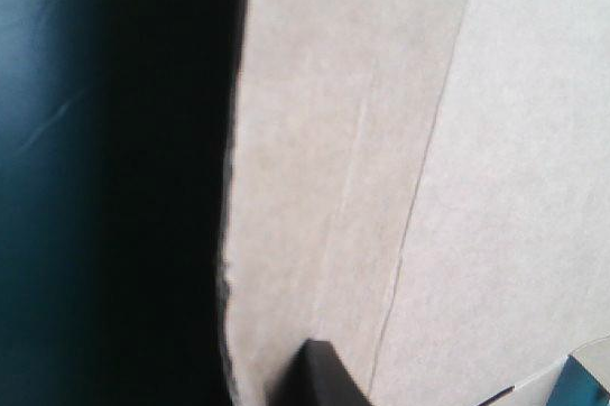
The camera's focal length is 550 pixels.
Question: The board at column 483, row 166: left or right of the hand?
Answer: right

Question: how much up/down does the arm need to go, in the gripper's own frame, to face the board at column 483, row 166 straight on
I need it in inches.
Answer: up 1.4

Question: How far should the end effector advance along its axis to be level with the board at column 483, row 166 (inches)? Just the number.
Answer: 2.1

